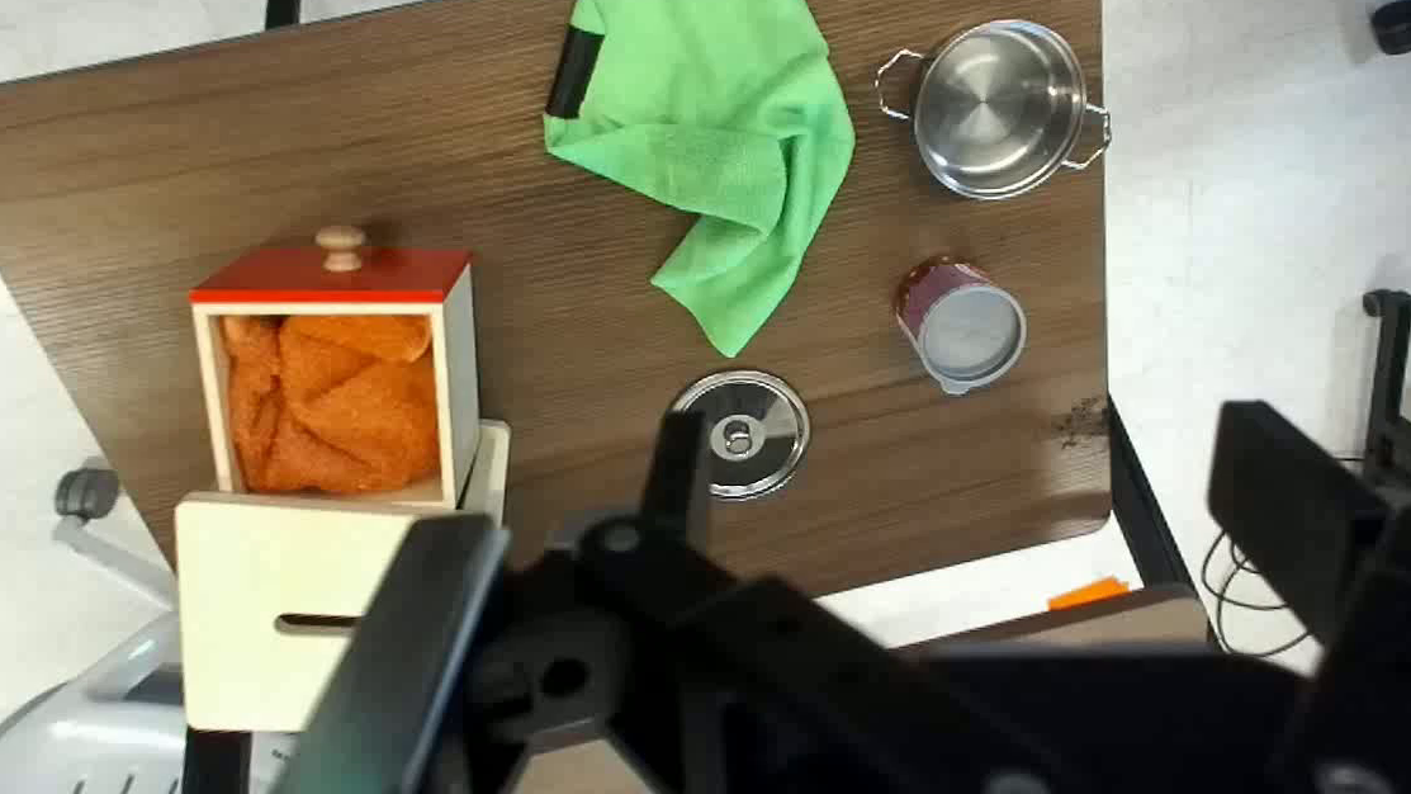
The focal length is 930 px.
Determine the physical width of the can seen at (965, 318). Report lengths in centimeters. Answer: About 6.5 cm.
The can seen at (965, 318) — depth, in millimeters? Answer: About 554 mm.
